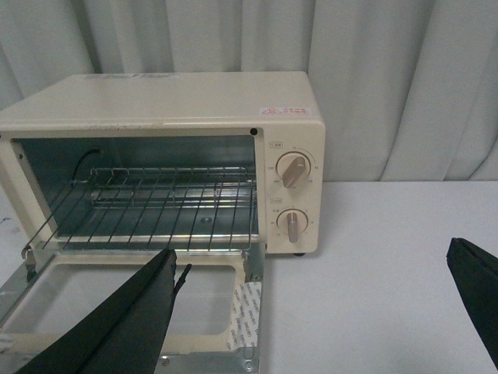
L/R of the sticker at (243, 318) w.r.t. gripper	Left.
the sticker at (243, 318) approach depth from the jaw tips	14 centimetres.
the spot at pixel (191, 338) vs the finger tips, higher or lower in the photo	Lower.
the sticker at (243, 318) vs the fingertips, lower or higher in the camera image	Lower.
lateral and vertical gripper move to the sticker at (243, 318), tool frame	4 centimetres left; 22 centimetres down.
